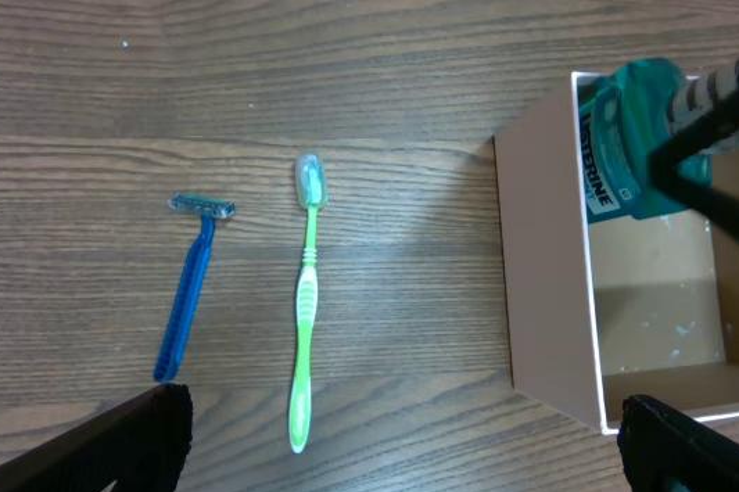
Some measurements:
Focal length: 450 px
The axial distance from the jaws to the green-and-white toothbrush at (308, 167) is 20.4cm.
To be in line with the green-and-white toothbrush at (308, 167), the fingertips should slide 5.9cm left.
